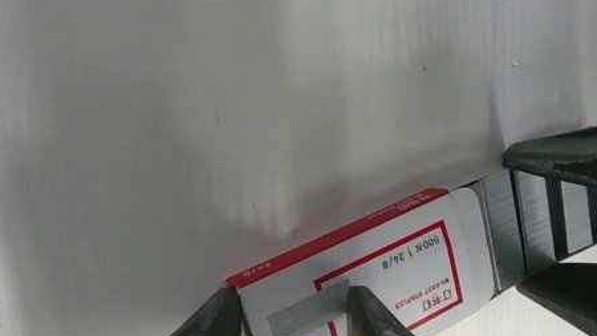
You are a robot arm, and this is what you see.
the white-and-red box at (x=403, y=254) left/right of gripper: Right
